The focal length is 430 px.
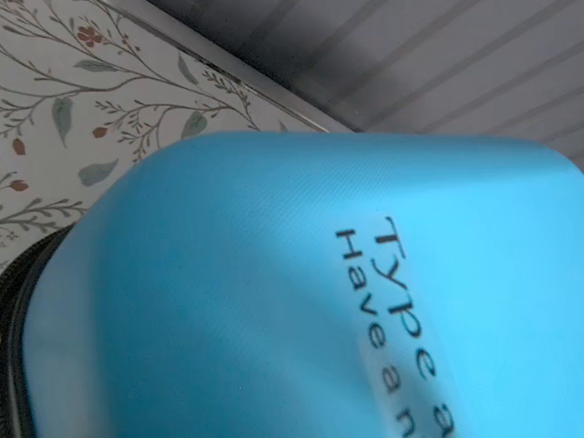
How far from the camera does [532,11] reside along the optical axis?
1.225ft

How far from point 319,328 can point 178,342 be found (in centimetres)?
2.8

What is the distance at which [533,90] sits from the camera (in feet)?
1.482

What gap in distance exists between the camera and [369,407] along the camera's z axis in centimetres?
8.5

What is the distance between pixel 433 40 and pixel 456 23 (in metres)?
0.023

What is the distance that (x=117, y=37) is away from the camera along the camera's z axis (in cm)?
32.2

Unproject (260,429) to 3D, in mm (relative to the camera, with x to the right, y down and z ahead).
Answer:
(-6, 35, 75)

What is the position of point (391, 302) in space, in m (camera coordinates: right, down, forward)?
(0.023, 0.019, 0.101)

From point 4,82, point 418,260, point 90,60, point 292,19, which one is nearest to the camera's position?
point 418,260

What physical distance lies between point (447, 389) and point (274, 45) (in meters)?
0.373

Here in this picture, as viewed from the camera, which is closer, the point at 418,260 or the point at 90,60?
the point at 418,260

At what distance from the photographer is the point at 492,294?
0.436 ft

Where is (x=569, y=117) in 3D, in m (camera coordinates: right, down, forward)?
(0.301, -0.103, 0.484)

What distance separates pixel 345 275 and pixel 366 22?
0.347 meters

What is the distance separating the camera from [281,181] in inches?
3.80

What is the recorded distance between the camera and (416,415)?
9.2 cm

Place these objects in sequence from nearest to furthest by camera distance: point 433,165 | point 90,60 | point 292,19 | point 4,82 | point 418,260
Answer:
point 418,260
point 433,165
point 4,82
point 90,60
point 292,19

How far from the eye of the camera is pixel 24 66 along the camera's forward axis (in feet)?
0.885

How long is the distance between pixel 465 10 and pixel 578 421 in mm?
328

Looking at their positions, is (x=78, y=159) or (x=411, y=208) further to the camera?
(x=78, y=159)

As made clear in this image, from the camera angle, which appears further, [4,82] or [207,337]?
[4,82]

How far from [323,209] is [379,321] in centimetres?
2.7

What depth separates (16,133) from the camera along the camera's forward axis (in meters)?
0.255
